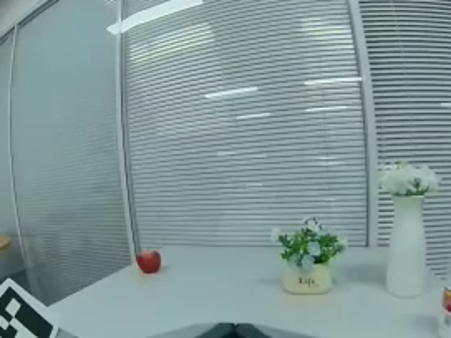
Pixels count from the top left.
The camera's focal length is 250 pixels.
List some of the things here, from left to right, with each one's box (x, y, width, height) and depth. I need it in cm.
red apple: [136, 250, 25, 23], 80.8 cm
potted plant: [272, 217, 75, 78], 56.2 cm
white vase: [282, 263, 50, 32], 58.9 cm
potted plant: [378, 162, 63, 135], 48.3 cm
white vase: [386, 196, 43, 101], 50.8 cm

